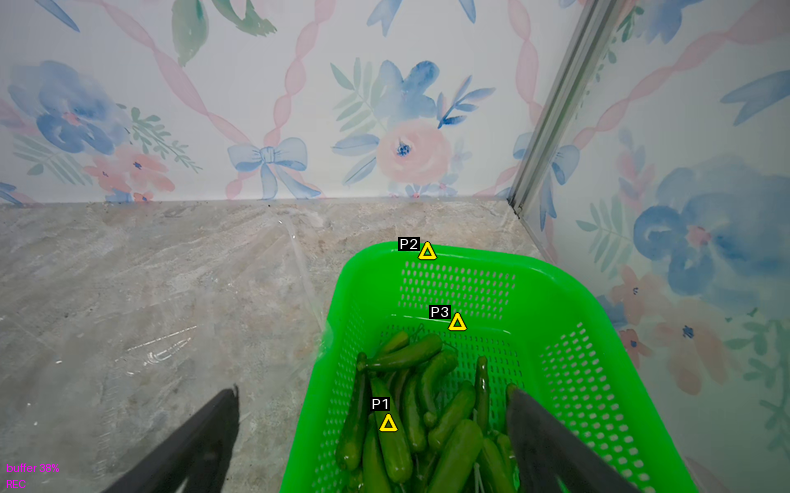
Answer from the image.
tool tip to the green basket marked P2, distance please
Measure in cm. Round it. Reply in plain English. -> Straight-line range from the fingertips to the green basket marked P2: 25 cm.
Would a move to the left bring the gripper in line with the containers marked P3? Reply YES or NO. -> NO.
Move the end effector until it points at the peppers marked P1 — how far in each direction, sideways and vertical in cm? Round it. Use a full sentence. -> The horizontal and vertical correction to target the peppers marked P1 is 1 cm right and 14 cm down.
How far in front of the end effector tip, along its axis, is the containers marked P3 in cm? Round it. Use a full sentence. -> The fingertips would draw level with the containers marked P3 after a forward move of 23 cm.
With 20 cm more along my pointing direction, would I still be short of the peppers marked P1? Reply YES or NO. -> NO.
